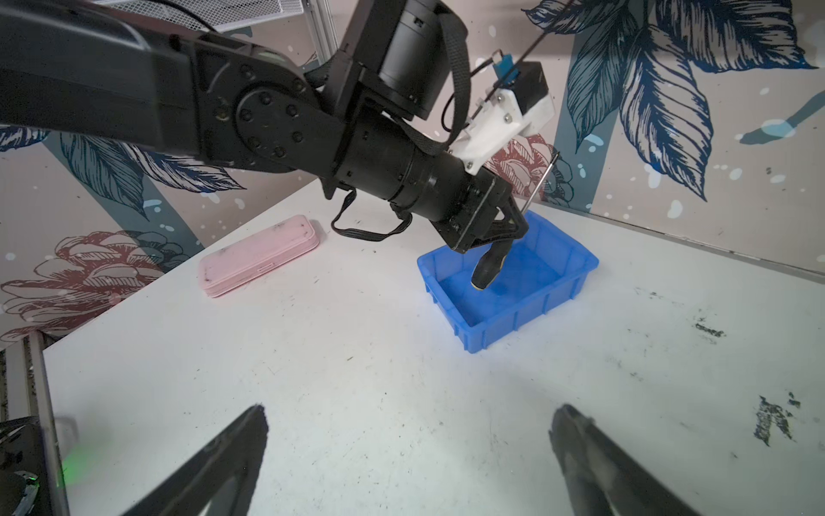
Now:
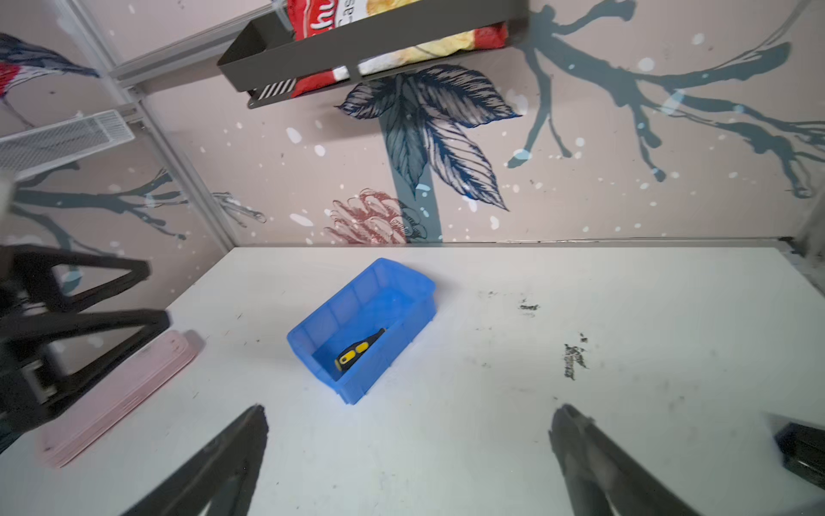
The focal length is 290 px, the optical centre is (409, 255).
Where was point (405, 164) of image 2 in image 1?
[584, 104]
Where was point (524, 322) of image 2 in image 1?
[699, 345]
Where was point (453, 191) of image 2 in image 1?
[635, 155]
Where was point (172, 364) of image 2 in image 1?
[300, 246]
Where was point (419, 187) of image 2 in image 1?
[589, 139]
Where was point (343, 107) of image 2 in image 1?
[533, 13]
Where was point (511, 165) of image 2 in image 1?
[747, 140]
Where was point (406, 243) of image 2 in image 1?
[541, 200]
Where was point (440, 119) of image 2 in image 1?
[667, 51]
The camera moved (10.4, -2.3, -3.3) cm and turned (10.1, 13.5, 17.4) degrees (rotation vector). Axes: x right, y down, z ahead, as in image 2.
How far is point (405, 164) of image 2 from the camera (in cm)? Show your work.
Match in image 1: (584, 104)
Lens distortion: small, but non-square pixels can throw off triangulation
Depth: about 57.7 cm
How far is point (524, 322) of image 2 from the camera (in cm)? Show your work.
Match in image 1: (699, 345)
Lens distortion: small
With the camera's turn undone = (699, 345) rotated by (-10.1, -13.5, -17.4) degrees = (613, 310)
Parallax in x = 613 - 524 = 89 px
Pixels from centre = 613 - 409 = 204 px
Depth = (focal length * move right - pixels from centre * move ahead) / parallax = (290 * 10.4 - 204 * (-3.3)) / 89 = (3016 - (-673.2)) / 89 = 3689.2 / 89 = 41.5 cm
